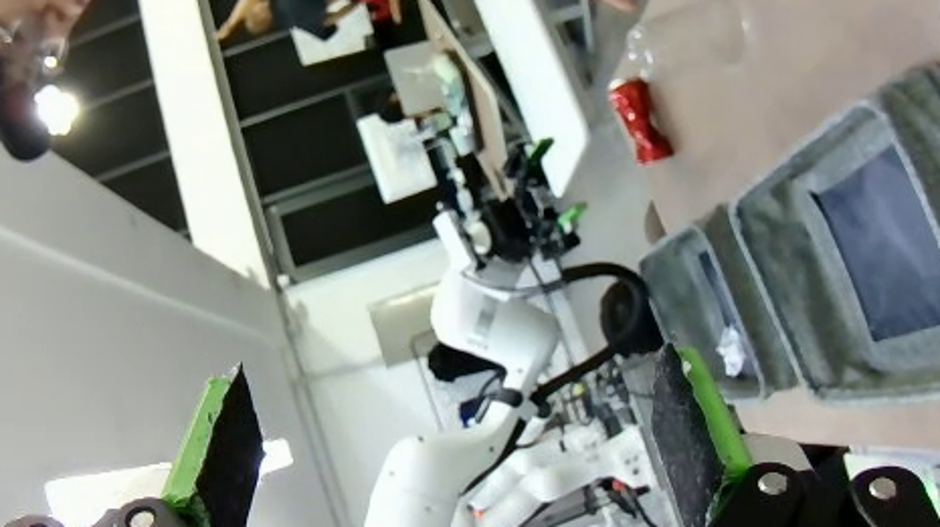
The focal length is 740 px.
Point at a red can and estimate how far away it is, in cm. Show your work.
Position in the image: (629, 95)
Edges: (624, 79), (655, 160)
Size in pixels = sqrt((655 - 624)^2 + (160 - 79)^2) = 87 px
Actual size: about 12.0 cm
Distance from the camera = focal length * actual size / size in pixels = 740 * 12.0 / 87 = 102.1 cm
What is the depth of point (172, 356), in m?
3.436
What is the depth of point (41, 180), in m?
2.725
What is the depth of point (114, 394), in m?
2.741
